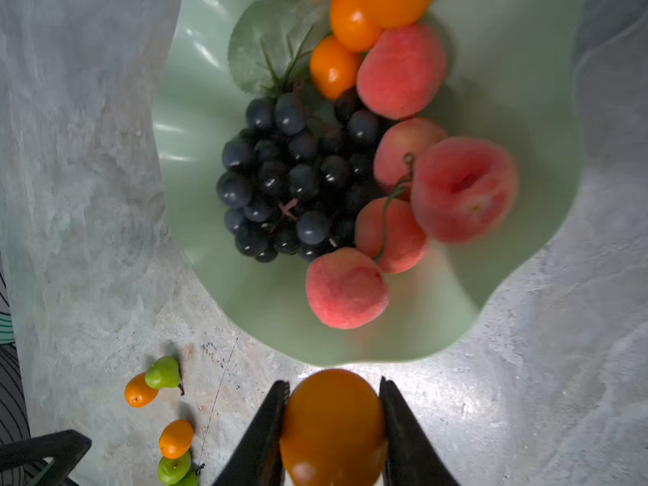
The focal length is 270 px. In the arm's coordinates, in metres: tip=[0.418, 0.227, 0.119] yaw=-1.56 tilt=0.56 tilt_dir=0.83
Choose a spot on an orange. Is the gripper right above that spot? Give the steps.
Orange: pixel (331, 425)
Spot straight below the gripper: (329, 395)
Offset right in the picture ≈ 0.009 m
Offset up in the picture ≈ 0.005 m (measured in the arm's xy plane; from this camera angle, the point appears below the landing spot)
Picture right, in the arm's axes = (cos(yaw), sin(yaw)) = (cos(-1.56), sin(-1.56)) = (0.011, -1.000)
Picture up, in the arm's axes = (-sin(yaw), cos(yaw)) = (1.000, 0.011)
Move = offset right × picture right + offset up × picture up = 0.009 × (0.011, -1.000) + 0.005 × (1.000, 0.011) = (0.005, -0.009) m
New position = tip + move = (0.418, 0.227) + (0.005, -0.009) = (0.423, 0.218) m
Length of the move = √(0.005² + (-0.009)²) = 0.010 m
Lined up (within 0.02 m)? 0.010 < 0.02, so yes
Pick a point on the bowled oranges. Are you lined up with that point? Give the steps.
Bowled oranges: pixel (334, 67)
Spot straight below the gripper: (329, 395)
Offset right in the picture ≈ -0.030 m
Offset up in the picture ≈ 0.137 m
Picture right, in the arm's axes = (cos(yaw), sin(yaw)) = (cos(-1.56), sin(-1.56)) = (0.011, -1.000)
Picture up, in the arm's axes = (-sin(yaw), cos(yaw)) = (1.000, 0.011)
Move = offset right × picture right + offset up × picture up = -0.030 × (0.011, -1.000) + 0.137 × (1.000, 0.011) = (0.137, 0.032) m
New position = tip + move = (0.418, 0.227) + (0.137, 0.032) = (0.555, 0.259) m
Length of the move = √(0.137² + 0.032²) = 0.141 m
Lined up (within 0.02 m)? 0.141 ≥ 0.02, so no
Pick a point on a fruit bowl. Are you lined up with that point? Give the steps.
Fruit bowl: pixel (193, 126)
Spot straight below the gripper: (329, 395)
Offset right in the picture ≈ -0.124 m
Offset up in the picture ≈ 0.111 m
Picture right, in the arm's axes = (cos(yaw), sin(yaw)) = (cos(-1.56), sin(-1.56)) = (0.011, -1.000)
Picture up, in the arm's axes = (-sin(yaw), cos(yaw)) = (1.000, 0.011)
Move = offset right × picture right + offset up × picture up = -0.124 × (0.011, -1.000) + 0.111 × (1.000, 0.011) = (0.110, 0.125) m
New position = tip + move = (0.418, 0.227) + (0.110, 0.125) = (0.528, 0.352) m
Length of the move = √(0.110² + 0.125²) = 0.167 m
Lined up (within 0.02 m)? 0.167 ≥ 0.02, so no
